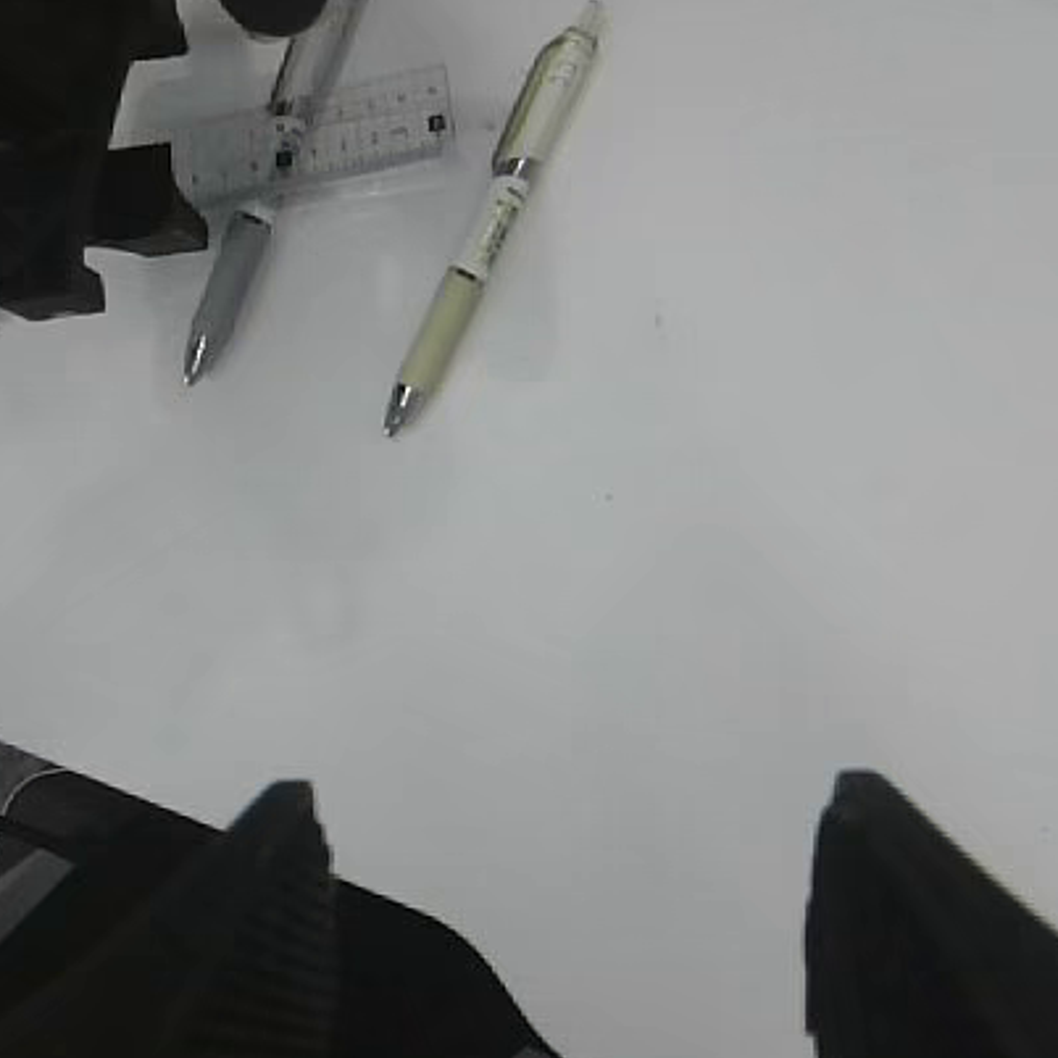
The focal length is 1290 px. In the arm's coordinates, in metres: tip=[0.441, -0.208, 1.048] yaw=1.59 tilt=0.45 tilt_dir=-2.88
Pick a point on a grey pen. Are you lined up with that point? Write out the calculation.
Grey pen: pixel (311, 67)
Where the gripper would land: (650, 633)
Gap right in the image ≈ -0.104 m
Gap up in the image ≈ 0.176 m
Image right, in the arm's axes = (cos(yaw), sin(yaw)) = (cos(1.59), sin(1.59)) = (-0.019, 1.000)
Image up, in the arm's axes = (-sin(yaw), cos(yaw)) = (-1.000, -0.019)
Move = gap right × image right + gap up × image up = -0.104 × (-0.019, 1.000) + 0.176 × (-1.000, -0.019) = (-0.174, -0.107) m
Goal = tip + move = (0.441, -0.208) + (-0.174, -0.107) = (0.267, -0.315) m
Distance to move = √((-0.174)² + (-0.107)²) = 0.204 m
Lined up (within 0.02 m)? 0.204 ≥ 0.02, so no
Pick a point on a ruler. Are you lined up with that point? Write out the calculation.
Ruler: pixel (393, 119)
Where the gripper would land: (650, 633)
Gap right in the image ≈ -0.080 m
Gap up in the image ≈ 0.161 m
Image right, in the arm's axes = (cos(yaw), sin(yaw)) = (cos(1.59), sin(1.59)) = (-0.019, 1.000)
Image up, in the arm's axes = (-sin(yaw), cos(yaw)) = (-1.000, -0.019)
Move = gap right × image right + gap up × image up = -0.080 × (-0.019, 1.000) + 0.161 × (-1.000, -0.019) = (-0.159, -0.083) m
Goal = tip + move = (0.441, -0.208) + (-0.159, -0.083) = (0.282, -0.291) m
Distance to move = √((-0.159)² + (-0.083)²) = 0.179 m
Lined up (within 0.02 m)? 0.179 ≥ 0.02, so no
